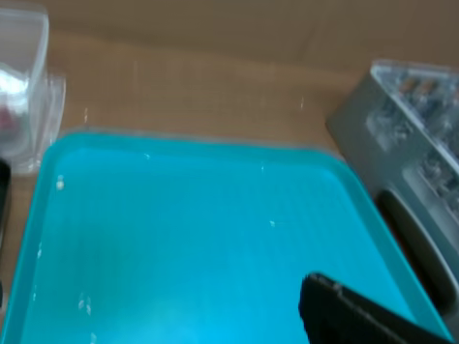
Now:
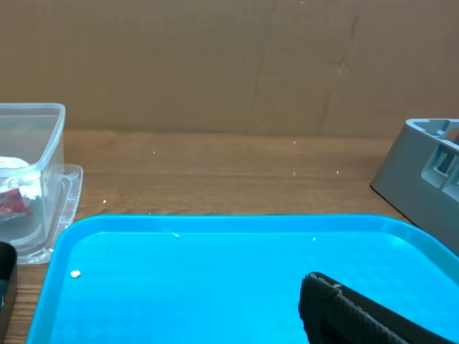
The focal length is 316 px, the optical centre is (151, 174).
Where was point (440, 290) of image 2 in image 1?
[344, 216]
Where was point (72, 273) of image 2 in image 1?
[57, 185]
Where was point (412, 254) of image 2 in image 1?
[335, 187]
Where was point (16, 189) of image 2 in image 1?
[4, 106]
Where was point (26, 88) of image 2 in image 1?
out of view
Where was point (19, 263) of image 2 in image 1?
[13, 174]
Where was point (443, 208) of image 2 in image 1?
[372, 152]
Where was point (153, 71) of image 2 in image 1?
out of view
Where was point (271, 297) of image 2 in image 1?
[218, 213]
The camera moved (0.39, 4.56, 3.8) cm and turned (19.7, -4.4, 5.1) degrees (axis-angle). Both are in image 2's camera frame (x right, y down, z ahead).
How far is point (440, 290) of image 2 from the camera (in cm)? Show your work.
In image 1: (344, 216)
Lens distortion: small
With the camera's turn undone = (344, 216) rotated by (-19.7, 4.4, -5.1) degrees = (412, 320)
Disparity in y = 320 - 290 = 30 px
Pixels from centre = 320 - 174 = 146 px
Depth = (focal length * move down - pixels from centre * move ahead) / disparity = (316 * 4.56 - 146 * 3.8) / 30 = (1440.96 - 554.8) / 30 = 886.16 / 30 = 29.5 cm
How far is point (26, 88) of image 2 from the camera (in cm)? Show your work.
In image 1: out of view, so can't triangulate
Estimated depth: about 58.0 cm
